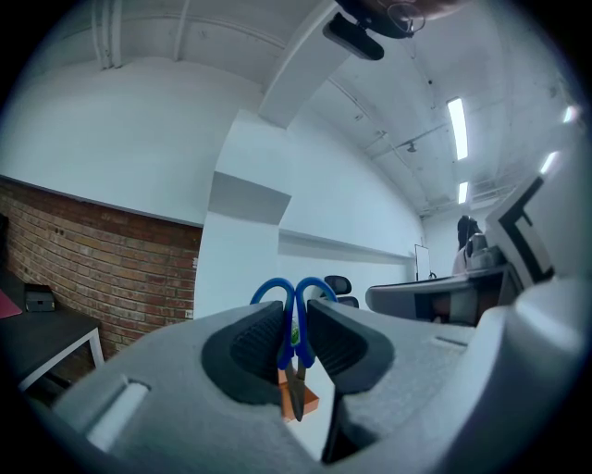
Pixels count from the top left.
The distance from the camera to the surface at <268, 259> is 76.1 centimeters.
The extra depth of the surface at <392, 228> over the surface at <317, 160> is 75.4 centimeters.
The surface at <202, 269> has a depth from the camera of 57.1 centimeters.
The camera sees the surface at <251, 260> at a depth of 70.7 centimeters.
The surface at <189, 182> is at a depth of 62.7 centimeters.
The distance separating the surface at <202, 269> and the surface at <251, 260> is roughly 24.6 centimeters.
